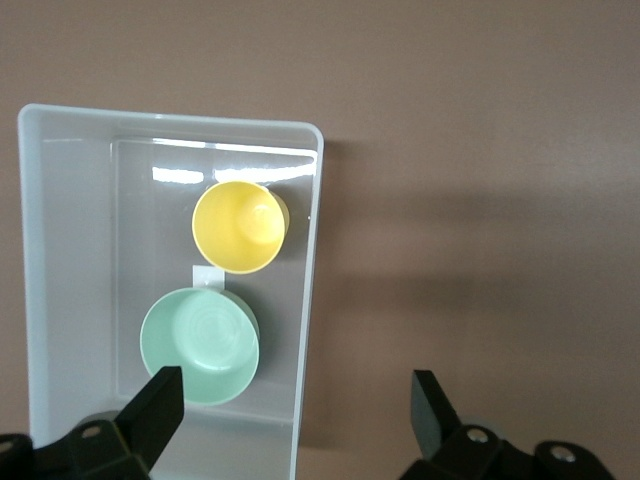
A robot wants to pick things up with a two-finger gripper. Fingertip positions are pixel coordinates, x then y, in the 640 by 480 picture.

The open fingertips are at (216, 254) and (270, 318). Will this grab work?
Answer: No

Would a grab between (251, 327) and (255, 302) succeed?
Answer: No

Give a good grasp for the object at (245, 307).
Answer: [[236, 312], [255, 294]]

